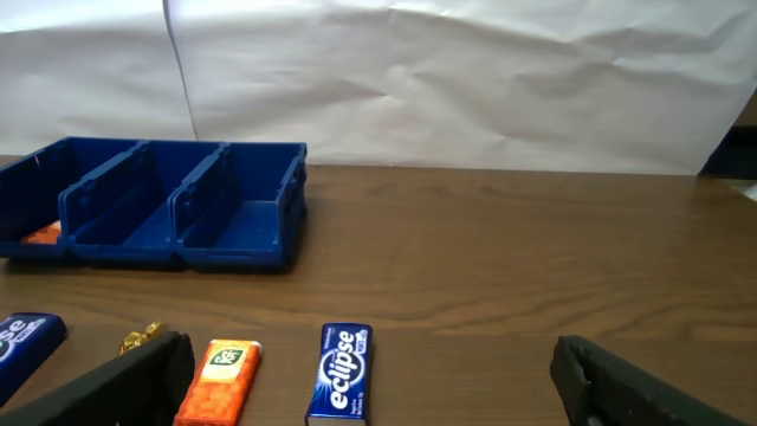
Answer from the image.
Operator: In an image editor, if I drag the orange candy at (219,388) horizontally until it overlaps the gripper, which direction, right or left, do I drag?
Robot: Right.
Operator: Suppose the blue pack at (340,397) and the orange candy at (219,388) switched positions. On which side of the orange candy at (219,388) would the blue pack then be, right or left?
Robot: Left.
